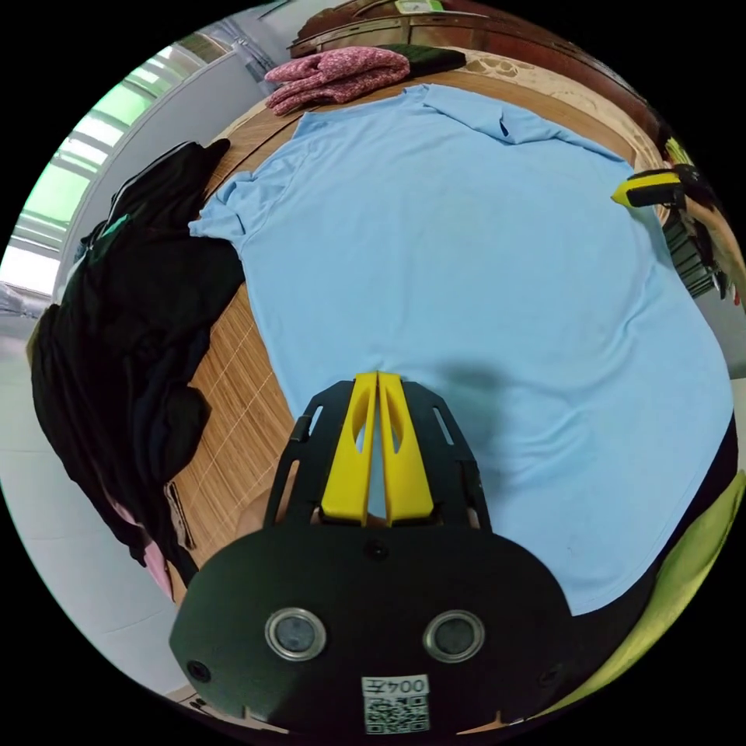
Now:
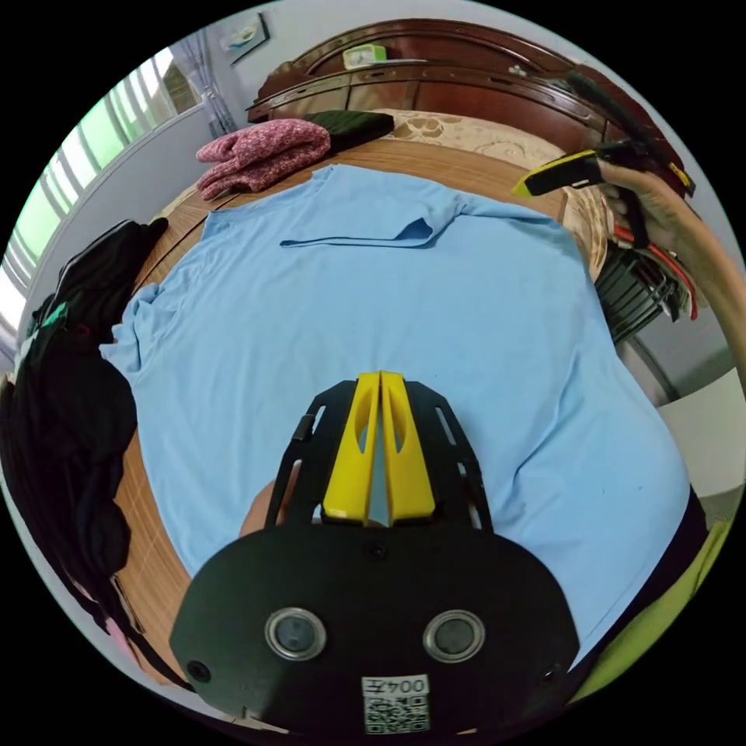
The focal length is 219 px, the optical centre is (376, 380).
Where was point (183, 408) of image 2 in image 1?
[315, 249]
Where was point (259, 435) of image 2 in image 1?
[421, 256]
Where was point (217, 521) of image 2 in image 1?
[362, 342]
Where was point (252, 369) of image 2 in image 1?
[403, 210]
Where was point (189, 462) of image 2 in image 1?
[326, 292]
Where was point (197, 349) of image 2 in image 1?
[327, 204]
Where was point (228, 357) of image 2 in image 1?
[370, 205]
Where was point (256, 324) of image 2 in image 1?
[397, 182]
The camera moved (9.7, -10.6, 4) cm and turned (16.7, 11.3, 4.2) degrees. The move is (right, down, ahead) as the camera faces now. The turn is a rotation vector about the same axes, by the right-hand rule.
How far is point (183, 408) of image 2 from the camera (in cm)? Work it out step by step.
In image 1: (315, 249)
Lens distortion: too large to triangulate
Depth by eye ≈ 19.1 cm
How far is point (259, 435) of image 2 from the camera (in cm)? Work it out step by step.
In image 1: (421, 256)
Lens distortion: too large to triangulate
Depth by eye ≈ 17.2 cm
